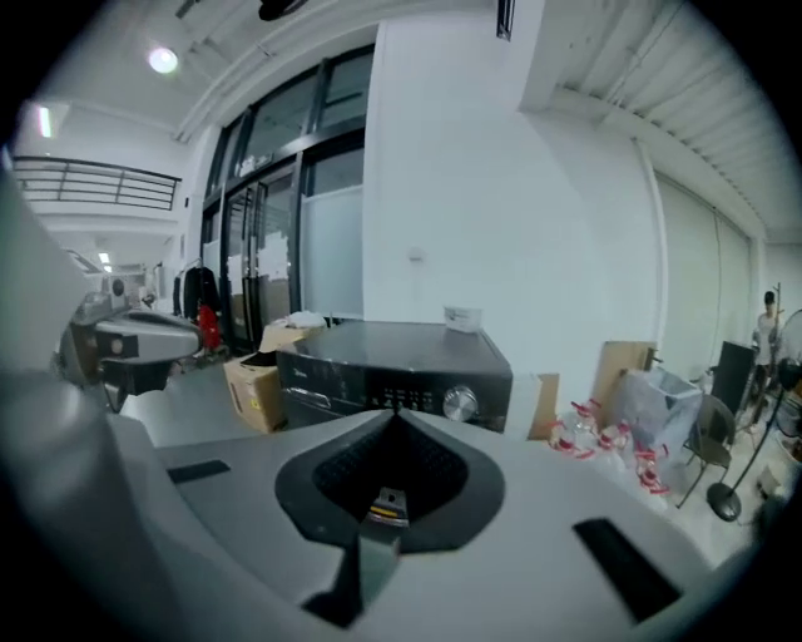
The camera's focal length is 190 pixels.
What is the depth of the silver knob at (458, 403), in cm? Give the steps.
Real size ≈ 6.5 cm
Opposite edges: (442, 403), (478, 403)
Size in pixels = 478 − 442 = 36 px
Depth = focal length × real size / size in pixels = 190 × 6.5 / 36 = 34.3 cm
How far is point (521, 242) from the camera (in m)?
1.020
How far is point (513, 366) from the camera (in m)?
1.135
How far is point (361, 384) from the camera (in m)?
0.382
